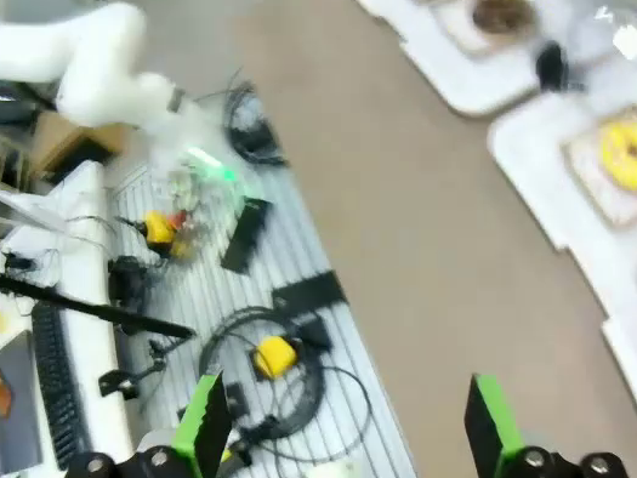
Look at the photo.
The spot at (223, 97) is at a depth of 96 cm.
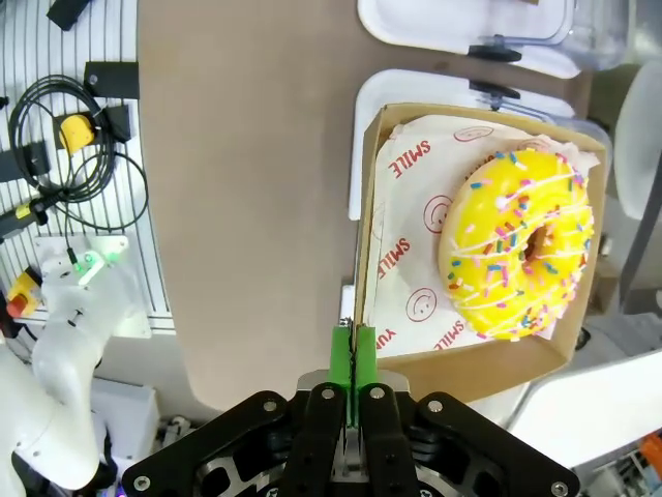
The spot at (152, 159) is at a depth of 42 cm.
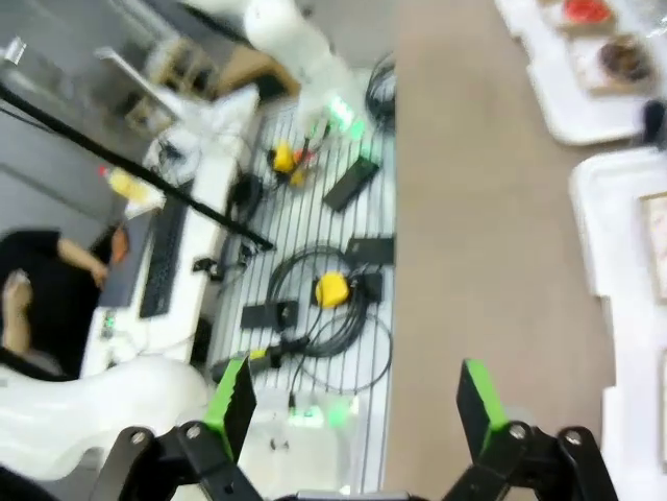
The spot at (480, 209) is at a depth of 49 cm.
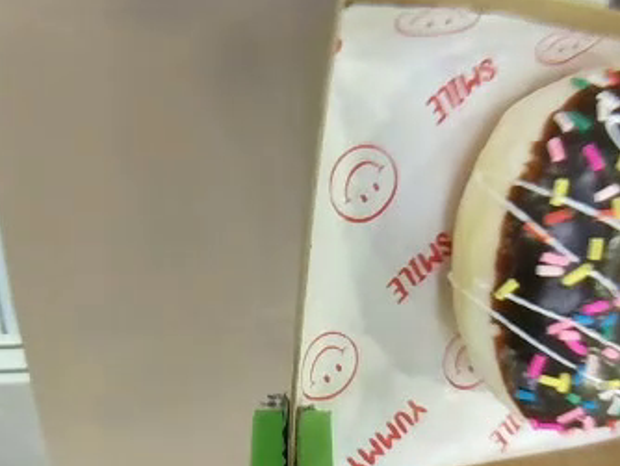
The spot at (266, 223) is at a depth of 49 cm.
